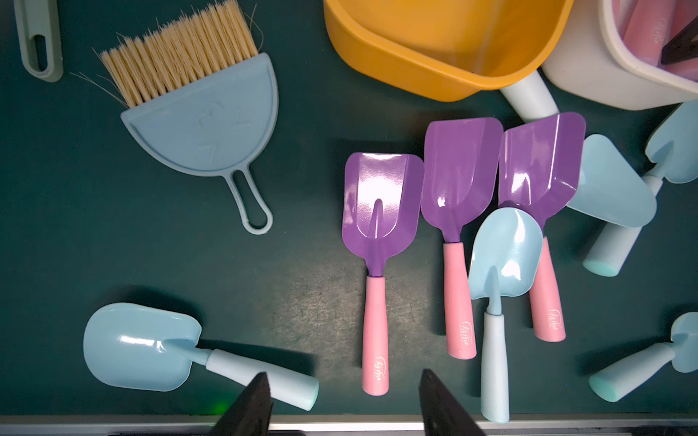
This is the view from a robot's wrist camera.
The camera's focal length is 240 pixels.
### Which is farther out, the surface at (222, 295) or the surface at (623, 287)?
The surface at (623, 287).

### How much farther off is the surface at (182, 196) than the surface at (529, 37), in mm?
About 37 millimetres.

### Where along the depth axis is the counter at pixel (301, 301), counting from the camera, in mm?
About 234 millimetres.

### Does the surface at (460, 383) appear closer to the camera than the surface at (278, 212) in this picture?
Nope.

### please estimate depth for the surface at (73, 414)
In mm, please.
About 231 millimetres.

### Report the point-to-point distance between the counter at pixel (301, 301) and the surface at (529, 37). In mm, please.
About 262 millimetres.

